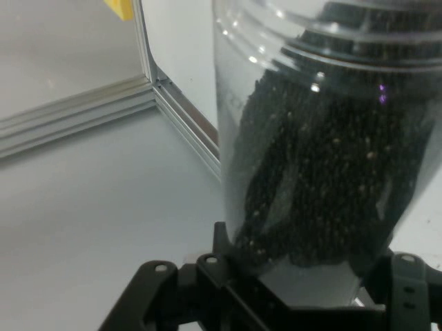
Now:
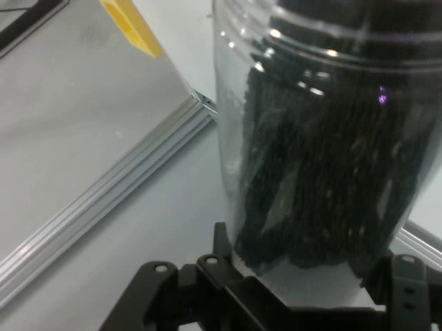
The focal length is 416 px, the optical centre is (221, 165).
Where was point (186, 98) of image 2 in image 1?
[137, 75]
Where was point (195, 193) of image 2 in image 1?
[112, 167]
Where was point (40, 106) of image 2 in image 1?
out of view
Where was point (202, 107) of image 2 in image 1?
[151, 90]
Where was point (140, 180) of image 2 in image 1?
[58, 135]
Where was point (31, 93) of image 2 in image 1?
out of view
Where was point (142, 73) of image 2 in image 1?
[98, 36]
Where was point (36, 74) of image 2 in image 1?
out of view
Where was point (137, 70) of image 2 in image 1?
[93, 31]
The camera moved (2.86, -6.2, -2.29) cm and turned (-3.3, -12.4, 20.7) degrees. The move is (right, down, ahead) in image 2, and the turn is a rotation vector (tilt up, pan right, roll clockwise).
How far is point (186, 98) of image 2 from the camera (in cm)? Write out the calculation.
Match in image 1: (137, 75)
Lens distortion: small
Corrected for the turn = (137, 75) rotated by (3.3, 12.4, -20.7) degrees = (196, 72)
Disparity in y = 72 - 98 = -26 px
Pixels from centre = 72 - 165 = -93 px
Depth = (focal length * move down - pixels from centre * move ahead) / disparity = (416 * (-6.2) - (-93) * (-2.29)) / (-26) = (-2579.2 - 212.97) / (-26) = -2792.17 / (-26) = 107.4 cm
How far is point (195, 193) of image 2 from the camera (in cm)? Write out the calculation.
Match in image 1: (112, 167)
Lens distortion: small
Corrected for the turn = (112, 167) rotated by (3.3, 12.4, -20.7) degrees = (206, 165)
Disparity in y = 165 - 193 = -28 px
Pixels from centre = 165 - 165 = 0 px
Depth = (focal length * move down - pixels from centre * move ahead) / disparity = (416 * (-6.2) - 0 * (-2.29)) / (-28) = (-2579.2 - 0) / (-28) = -2579.2 / (-28) = 92.1 cm
